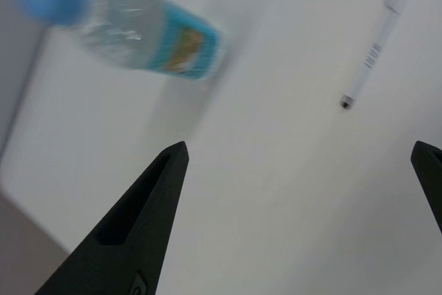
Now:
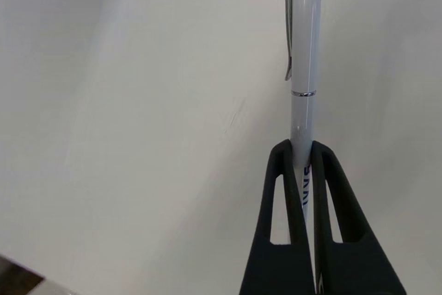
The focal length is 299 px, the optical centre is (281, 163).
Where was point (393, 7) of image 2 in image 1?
[355, 116]
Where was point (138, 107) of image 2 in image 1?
[209, 175]
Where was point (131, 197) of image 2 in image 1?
[196, 237]
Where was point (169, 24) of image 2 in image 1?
[232, 129]
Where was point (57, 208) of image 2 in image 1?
hidden
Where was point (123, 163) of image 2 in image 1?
[195, 212]
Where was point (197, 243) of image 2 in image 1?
[236, 275]
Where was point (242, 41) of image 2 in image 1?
[272, 137]
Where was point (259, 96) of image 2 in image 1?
[281, 168]
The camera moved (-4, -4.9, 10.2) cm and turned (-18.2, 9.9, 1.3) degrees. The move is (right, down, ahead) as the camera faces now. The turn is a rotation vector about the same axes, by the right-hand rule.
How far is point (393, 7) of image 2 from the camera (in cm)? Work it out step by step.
In image 1: (355, 116)
Lens distortion: small
Without the rotation = (355, 116) rotated by (18.2, -9.9, -1.3) degrees = (304, 11)
Parallax in x = 304 − 393 = -89 px
Pixels from centre = 304 − 281 = 23 px
Depth = (focal length × move right − pixels from centre × move ahead) / parallax = (299 × (-4) − 23 × 10.2) / (-89) = (-1196 − 234.6) / (-89) = -1430.6 / (-89) = 16.1 cm
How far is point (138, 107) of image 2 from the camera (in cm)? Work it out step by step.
In image 1: (209, 175)
Lens distortion: small
Without the rotation = (209, 175) rotated by (18.2, -9.9, -1.3) degrees = (146, 78)
Parallax in y = 78 − 107 = -29 px
Pixels from centre = 78 − 163 = -85 px
Depth = (focal length × move down − pixels from centre × move ahead) / parallax = (299 × (-4.9) − (-85) × 10.2) / (-29) = (-1465.1 − (-867)) / (-29) = -598.1 / (-29) = 20.6 cm
